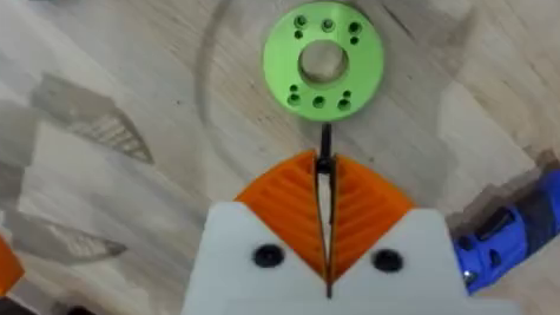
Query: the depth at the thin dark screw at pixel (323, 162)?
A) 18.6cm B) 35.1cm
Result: A
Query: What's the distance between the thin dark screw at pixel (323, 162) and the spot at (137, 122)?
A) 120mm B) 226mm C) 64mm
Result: B
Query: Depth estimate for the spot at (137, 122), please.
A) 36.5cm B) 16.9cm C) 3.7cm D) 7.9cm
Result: A
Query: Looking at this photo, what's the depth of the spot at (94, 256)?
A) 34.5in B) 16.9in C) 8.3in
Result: B
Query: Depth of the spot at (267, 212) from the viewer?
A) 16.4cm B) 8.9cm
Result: A
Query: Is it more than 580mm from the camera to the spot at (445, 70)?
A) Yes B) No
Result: B
